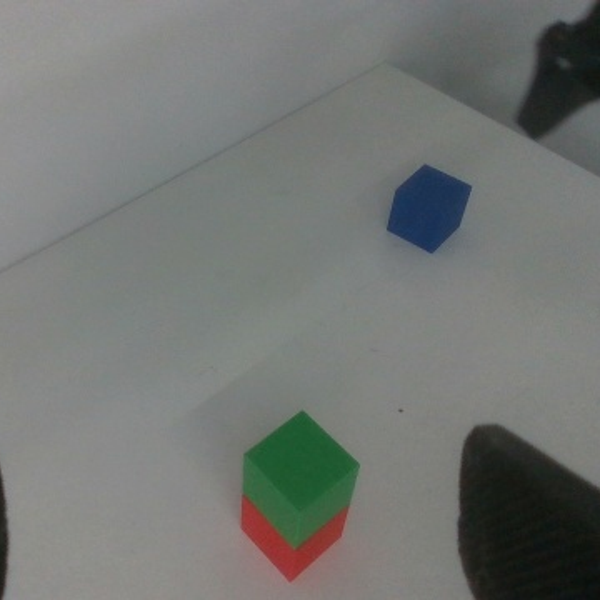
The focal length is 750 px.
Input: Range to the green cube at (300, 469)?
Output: Close to 17.2 inches.
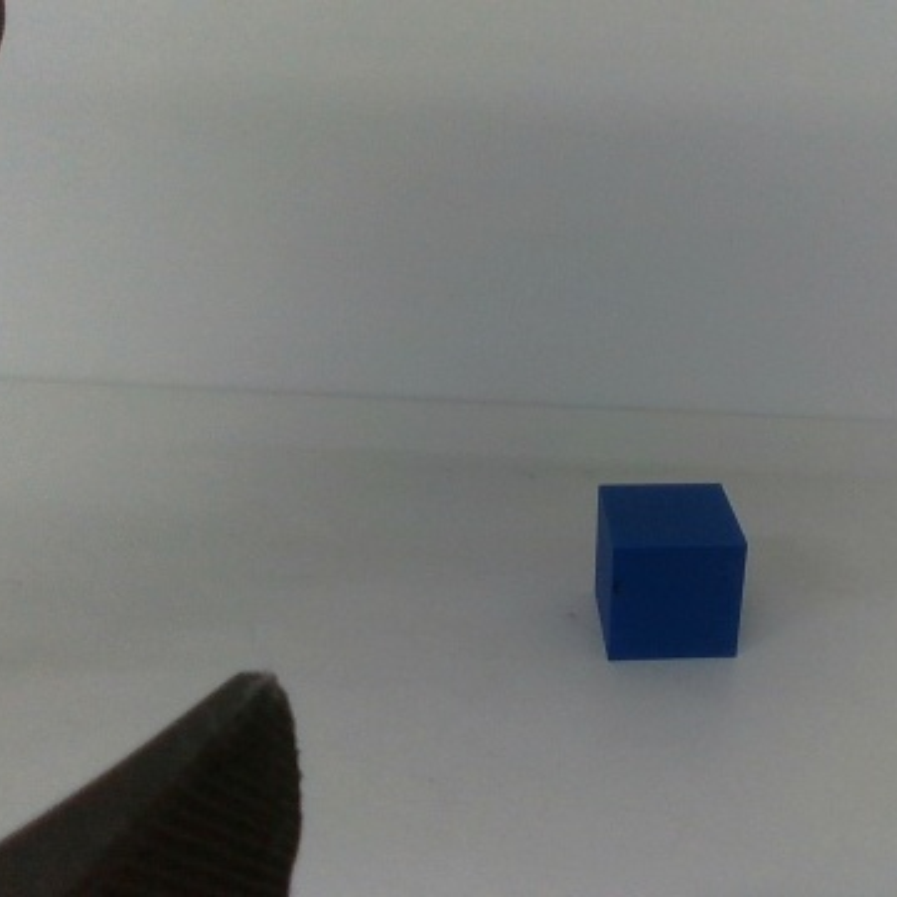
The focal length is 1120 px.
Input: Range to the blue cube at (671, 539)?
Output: Close to 16.3 inches.
